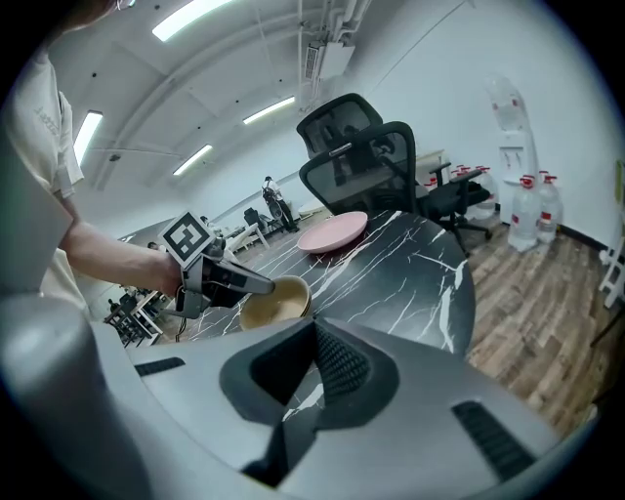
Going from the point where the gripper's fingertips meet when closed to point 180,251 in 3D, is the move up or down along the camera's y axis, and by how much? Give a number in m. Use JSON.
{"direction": "up", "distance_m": 0.047}

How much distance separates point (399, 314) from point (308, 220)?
422.1 centimetres

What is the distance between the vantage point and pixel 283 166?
4066 millimetres

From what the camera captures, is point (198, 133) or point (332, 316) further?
point (198, 133)

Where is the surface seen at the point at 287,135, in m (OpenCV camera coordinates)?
(-0.778, -3.266, 3.674)

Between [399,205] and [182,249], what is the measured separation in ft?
2.52

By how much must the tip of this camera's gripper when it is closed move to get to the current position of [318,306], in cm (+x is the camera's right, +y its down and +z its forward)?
(1.5, 5.3, 14.8)

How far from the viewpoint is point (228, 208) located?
4.34 meters

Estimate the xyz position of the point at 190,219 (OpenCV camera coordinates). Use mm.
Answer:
(-173, -39, 170)

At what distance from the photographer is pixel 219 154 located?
11.799 feet

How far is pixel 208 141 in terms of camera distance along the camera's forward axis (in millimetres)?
2857

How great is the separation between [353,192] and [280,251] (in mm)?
422

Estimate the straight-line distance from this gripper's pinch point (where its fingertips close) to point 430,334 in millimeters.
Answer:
148

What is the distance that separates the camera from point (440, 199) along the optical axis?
3.016 feet

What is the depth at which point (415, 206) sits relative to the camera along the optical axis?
59.9 centimetres

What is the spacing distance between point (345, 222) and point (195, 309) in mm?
492

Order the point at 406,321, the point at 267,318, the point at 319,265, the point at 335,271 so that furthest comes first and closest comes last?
1. the point at 319,265
2. the point at 335,271
3. the point at 267,318
4. the point at 406,321

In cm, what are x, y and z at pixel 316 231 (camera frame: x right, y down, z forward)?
(1.0, -5.9, 56.5)

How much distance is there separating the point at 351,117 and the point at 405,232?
0.45 m

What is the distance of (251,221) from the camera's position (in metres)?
4.60

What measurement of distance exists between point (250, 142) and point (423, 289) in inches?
199.11

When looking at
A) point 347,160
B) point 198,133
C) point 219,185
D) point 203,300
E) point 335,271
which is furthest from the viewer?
point 219,185

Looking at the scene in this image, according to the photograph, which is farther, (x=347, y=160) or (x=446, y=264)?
(x=347, y=160)

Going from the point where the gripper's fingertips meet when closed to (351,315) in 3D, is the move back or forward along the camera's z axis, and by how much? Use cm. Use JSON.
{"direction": "forward", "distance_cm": 10.1}

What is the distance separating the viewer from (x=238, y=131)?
3.25 meters

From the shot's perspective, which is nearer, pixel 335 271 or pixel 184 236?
pixel 184 236

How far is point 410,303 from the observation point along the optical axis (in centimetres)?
17.6
